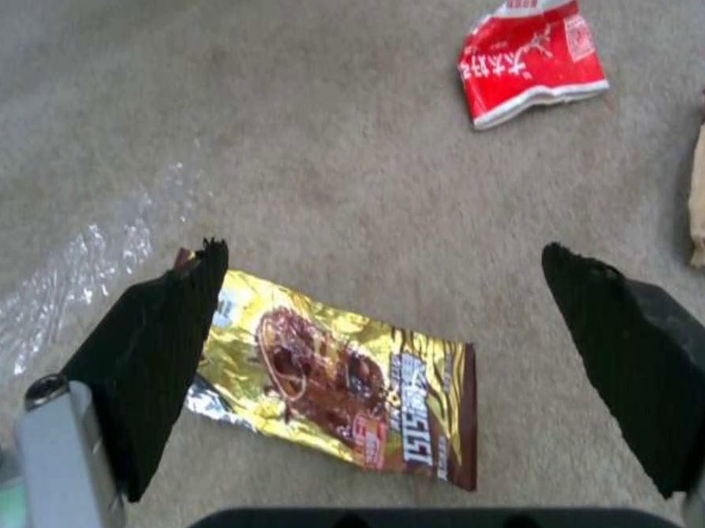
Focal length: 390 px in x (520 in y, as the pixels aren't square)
The distance from the camera to the red-and-white packet located at column 534, row 51 is 39.0 centimeters.
The distance from the camera to the surface at column 347, row 352 is 25.2 centimeters.
The distance from the camera to the surface at column 27, row 334 is 25.1 centimeters.
The distance from the camera to the surface at column 346, row 366 is 24.9 centimeters.
The distance from the camera to the surface at column 46, row 387 is 6.8 centimeters.
The distance from the camera to the surface at column 573, row 75 is 38.9 centimeters.
